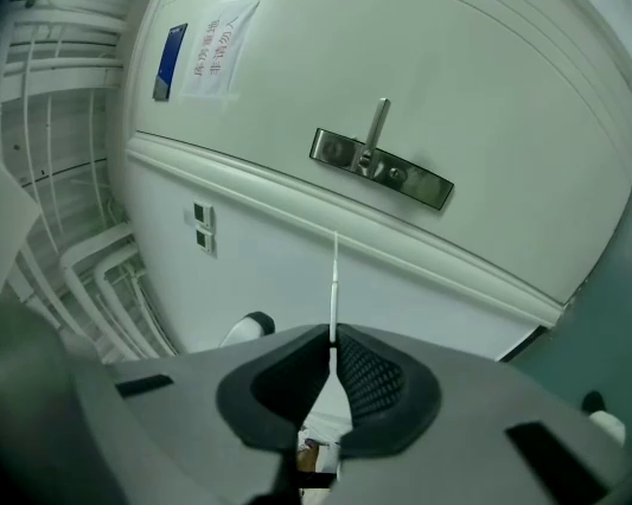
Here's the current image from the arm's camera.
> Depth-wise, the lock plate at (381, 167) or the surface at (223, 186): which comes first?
the lock plate at (381, 167)
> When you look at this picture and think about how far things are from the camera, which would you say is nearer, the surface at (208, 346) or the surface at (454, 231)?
the surface at (454, 231)
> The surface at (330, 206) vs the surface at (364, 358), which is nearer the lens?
the surface at (364, 358)
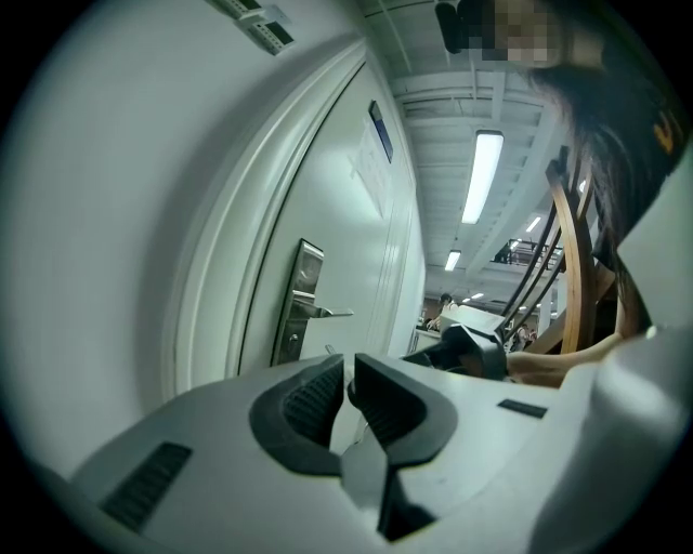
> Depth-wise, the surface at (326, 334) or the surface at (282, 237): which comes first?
the surface at (282, 237)
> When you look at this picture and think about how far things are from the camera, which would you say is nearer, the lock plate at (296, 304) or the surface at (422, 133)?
the lock plate at (296, 304)
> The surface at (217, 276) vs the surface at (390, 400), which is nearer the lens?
the surface at (390, 400)
